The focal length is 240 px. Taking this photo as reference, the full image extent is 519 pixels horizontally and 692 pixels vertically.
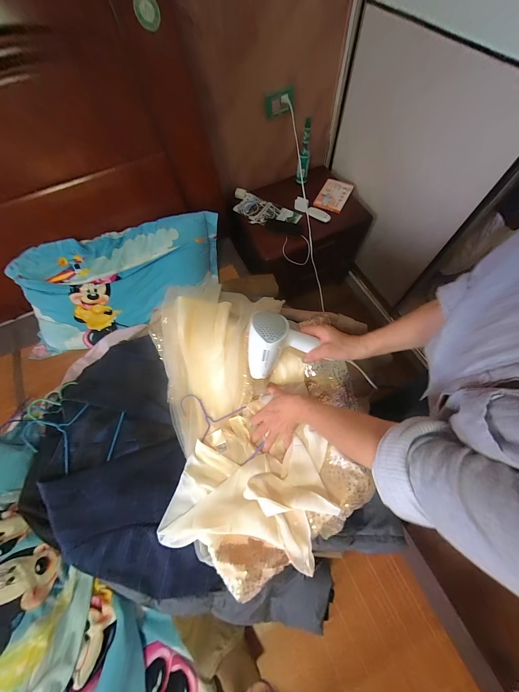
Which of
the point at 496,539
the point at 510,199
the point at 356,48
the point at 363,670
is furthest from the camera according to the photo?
the point at 356,48

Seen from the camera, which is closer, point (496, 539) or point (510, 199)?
point (496, 539)

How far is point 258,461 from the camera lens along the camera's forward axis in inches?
19.87

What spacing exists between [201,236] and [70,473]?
77.1 centimetres

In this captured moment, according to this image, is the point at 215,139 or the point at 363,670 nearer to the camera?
the point at 363,670

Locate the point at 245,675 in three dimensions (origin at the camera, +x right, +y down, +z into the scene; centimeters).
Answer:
(-2.9, 66.1, 47.9)

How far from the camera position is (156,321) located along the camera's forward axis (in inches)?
23.89

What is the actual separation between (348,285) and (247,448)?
1.21m

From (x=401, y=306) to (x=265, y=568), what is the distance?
1.21 meters

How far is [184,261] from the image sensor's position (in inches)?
33.21

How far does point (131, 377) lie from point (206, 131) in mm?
870

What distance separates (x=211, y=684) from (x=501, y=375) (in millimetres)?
801

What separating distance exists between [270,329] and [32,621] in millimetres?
684

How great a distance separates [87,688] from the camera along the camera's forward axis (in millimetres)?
434

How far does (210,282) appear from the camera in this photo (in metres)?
0.94

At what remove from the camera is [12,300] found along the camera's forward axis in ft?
3.08

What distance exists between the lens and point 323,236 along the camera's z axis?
1.04m

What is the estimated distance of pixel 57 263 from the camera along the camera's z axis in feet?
2.59

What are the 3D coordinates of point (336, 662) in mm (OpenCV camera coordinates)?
(163, 670, 506)

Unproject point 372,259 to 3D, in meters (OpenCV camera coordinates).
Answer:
(0.572, -0.435, 1.204)

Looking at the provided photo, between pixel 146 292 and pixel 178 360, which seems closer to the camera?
pixel 178 360

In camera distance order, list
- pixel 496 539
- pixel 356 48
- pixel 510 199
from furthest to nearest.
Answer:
pixel 356 48, pixel 510 199, pixel 496 539

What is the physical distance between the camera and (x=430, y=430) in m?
0.24
